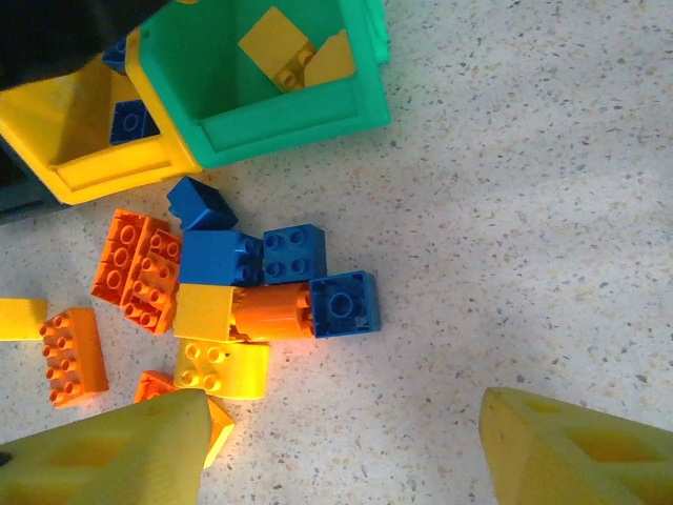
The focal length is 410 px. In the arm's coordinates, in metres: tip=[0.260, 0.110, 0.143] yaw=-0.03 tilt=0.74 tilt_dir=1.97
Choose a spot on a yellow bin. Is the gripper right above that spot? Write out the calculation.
Yellow bin: pixel (106, 174)
Where the gripper would land: (435, 370)
Offset right in the picture ≈ -0.203 m
Offset up in the picture ≈ 0.125 m
Picture right, in the arm's axes = (cos(yaw), sin(yaw)) = (cos(-0.03), sin(-0.03)) = (1.000, -0.030)
Picture up, in the arm's axes = (-sin(yaw), cos(yaw)) = (0.030, 1.000)
Move = offset right * picture right + offset up * picture up = -0.203 * (1.000, -0.030) + 0.125 * (0.030, 1.000) = (-0.199, 0.131) m
Goal = tip + move = (0.260, 0.110) + (-0.199, 0.131) = (0.061, 0.241) m
Length of the move = sqrt((-0.199)^2 + 0.131^2) = 0.238 m
Lined up (within 0.02 m)? 0.238 >= 0.02, so no
